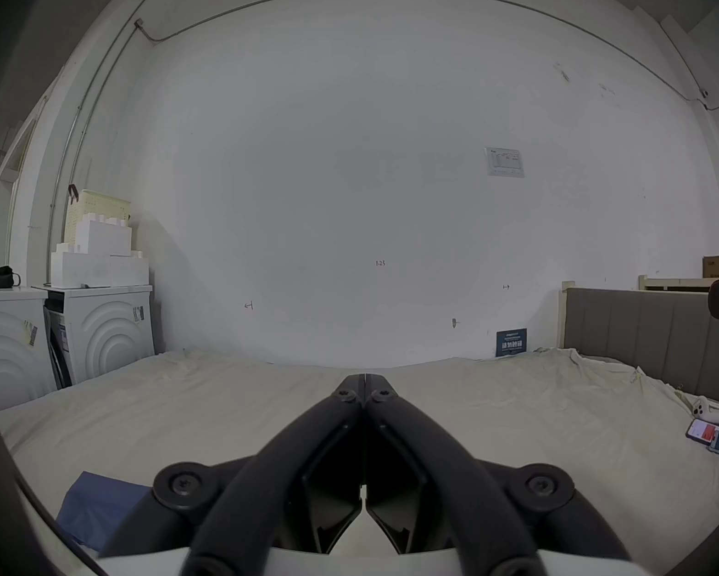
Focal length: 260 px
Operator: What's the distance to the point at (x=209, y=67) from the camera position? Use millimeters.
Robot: 1167
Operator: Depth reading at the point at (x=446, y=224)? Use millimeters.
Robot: 1139
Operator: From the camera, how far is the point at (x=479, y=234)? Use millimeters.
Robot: 1130
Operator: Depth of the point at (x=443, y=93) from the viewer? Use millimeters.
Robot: 1092
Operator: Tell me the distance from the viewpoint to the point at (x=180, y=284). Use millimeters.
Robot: 1241
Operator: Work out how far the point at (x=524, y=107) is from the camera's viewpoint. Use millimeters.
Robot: 1055
